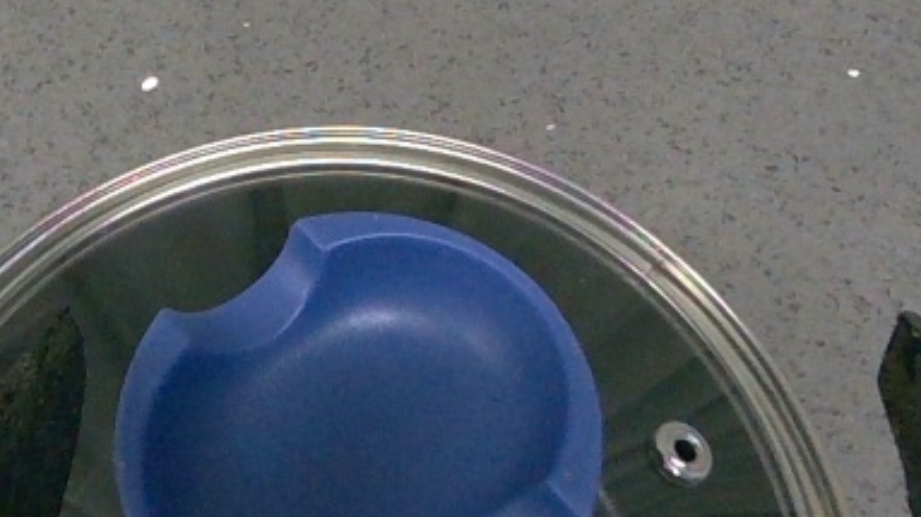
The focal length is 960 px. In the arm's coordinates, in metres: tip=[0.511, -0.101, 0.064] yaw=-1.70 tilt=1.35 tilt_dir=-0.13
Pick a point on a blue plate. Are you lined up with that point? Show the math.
Blue plate: at (359, 443)
Going straight down, the gripper lands at: (453, 488)
Offset right in the picture: about -0.012 m
Offset up in the picture: about 0.006 m
Picture right, in the arm's axes = (cos(yaw), sin(yaw)) = (cos(-1.70), sin(-1.70)) = (-0.129, -0.992)
Picture up, in the arm's axes = (-sin(yaw), cos(yaw)) = (0.992, -0.129)
Move = offset right * picture right + offset up * picture up = -0.012 * (-0.129, -0.992) + 0.006 * (0.992, -0.129) = (0.007, 0.011) m
Goal = tip + move = (0.511, -0.101) + (0.007, 0.011) = (0.518, -0.090) m
Length of the move = sqrt(0.007^2 + 0.011^2) = 0.013 m
Lined up (within 0.02 m)? 0.013 < 0.02, so yes
